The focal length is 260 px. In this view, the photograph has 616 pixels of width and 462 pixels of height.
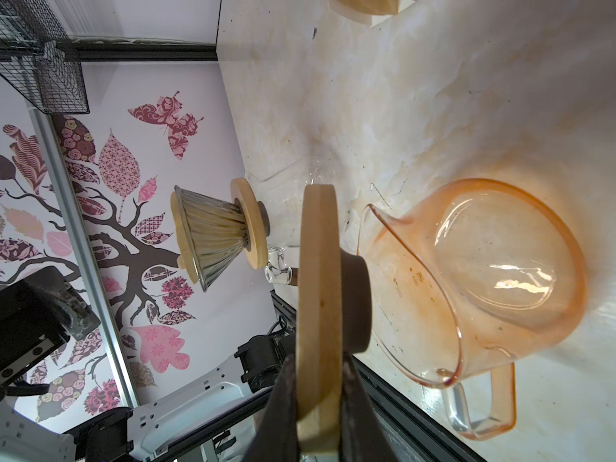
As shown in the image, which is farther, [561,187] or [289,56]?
[289,56]

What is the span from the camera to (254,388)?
1.655 ft

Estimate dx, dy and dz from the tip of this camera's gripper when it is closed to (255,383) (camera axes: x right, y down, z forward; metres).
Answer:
(-0.101, 0.219, 0.405)

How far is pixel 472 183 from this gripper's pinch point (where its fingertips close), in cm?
15.0

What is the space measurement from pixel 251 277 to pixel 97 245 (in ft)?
1.354

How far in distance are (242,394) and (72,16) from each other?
86.9cm

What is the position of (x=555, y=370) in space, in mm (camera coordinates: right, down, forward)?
(149, 79, 154)

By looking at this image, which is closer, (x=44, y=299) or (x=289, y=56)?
(x=44, y=299)

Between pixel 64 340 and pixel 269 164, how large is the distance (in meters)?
0.406

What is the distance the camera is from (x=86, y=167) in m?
0.695

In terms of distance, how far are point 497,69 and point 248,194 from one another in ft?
0.710

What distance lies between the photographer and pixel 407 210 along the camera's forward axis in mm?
229

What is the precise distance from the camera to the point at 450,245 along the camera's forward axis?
19.7 centimetres

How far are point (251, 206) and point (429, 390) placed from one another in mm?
253

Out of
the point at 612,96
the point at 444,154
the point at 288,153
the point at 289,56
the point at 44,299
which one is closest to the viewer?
the point at 612,96

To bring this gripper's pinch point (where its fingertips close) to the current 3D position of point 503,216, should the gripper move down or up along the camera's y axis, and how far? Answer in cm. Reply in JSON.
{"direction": "up", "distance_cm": 5.5}

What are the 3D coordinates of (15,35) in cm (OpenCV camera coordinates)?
(-64.5, -40.5, 57.9)

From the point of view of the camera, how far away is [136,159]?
0.738 m

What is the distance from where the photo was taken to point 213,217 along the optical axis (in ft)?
0.853

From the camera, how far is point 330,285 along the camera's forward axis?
0.252 feet

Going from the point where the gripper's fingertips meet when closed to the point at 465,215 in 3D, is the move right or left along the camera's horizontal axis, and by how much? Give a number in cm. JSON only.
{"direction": "right", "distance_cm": 10.9}

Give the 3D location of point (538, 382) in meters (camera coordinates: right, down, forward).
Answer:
(0.149, 0.091, 0.164)

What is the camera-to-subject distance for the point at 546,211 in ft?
0.443

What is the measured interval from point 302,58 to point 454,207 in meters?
0.264

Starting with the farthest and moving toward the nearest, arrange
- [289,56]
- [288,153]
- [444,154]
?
1. [288,153]
2. [289,56]
3. [444,154]

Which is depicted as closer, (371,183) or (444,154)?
(444,154)

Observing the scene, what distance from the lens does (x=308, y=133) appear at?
14.18 inches
